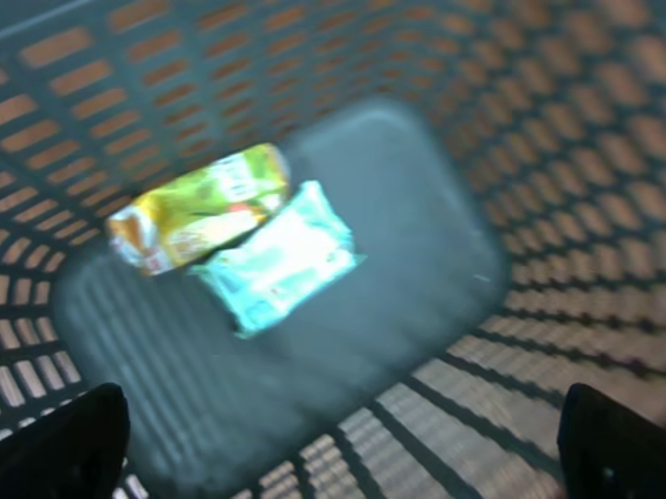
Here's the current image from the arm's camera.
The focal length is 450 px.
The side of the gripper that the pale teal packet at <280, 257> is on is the left.
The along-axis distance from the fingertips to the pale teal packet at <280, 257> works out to 250 mm.
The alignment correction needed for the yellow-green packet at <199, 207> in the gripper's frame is 103 mm to the left and 48 mm down.
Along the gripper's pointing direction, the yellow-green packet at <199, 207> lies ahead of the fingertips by 249 mm.
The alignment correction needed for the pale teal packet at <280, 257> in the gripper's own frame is 43 mm to the left and 91 mm down.
